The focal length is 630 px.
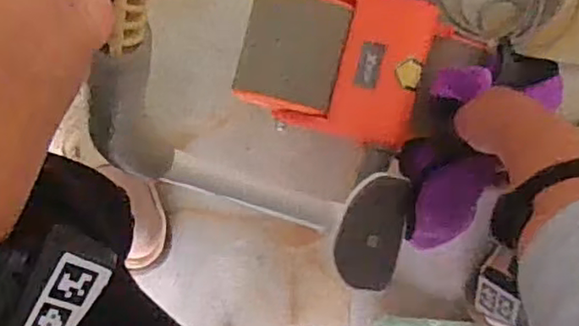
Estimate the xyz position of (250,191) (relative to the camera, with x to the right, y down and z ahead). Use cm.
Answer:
(-3.4, 2.4, 52.8)

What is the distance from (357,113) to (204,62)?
23.3cm

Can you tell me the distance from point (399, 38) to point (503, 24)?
0.615 feet

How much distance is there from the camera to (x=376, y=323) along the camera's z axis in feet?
2.274

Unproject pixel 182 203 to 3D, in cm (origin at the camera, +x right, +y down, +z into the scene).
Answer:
(-12.3, 4.6, 71.2)

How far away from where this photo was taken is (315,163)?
72.0cm

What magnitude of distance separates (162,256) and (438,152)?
33.0 centimetres

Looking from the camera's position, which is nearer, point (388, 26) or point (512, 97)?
point (512, 97)

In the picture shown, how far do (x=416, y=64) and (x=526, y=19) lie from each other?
0.603 feet

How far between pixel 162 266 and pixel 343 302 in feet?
0.683

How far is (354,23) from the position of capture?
1.831ft

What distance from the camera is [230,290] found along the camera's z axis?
2.369ft

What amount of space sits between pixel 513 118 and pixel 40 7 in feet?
1.191

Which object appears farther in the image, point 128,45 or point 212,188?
point 212,188

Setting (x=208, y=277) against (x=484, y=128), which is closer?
(x=484, y=128)

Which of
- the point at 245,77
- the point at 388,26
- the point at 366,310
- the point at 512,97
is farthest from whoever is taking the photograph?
the point at 366,310

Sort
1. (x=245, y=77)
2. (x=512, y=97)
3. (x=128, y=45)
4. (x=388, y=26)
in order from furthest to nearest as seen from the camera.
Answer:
(x=245, y=77), (x=388, y=26), (x=512, y=97), (x=128, y=45)

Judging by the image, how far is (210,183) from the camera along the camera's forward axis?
1.628 feet

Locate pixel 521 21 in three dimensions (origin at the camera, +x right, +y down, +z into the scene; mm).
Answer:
(236, -145, 666)

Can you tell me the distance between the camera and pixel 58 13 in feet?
0.731

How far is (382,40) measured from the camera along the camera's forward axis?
0.548 metres

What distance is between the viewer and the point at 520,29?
2.189ft

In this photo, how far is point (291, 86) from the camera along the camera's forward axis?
0.612 m
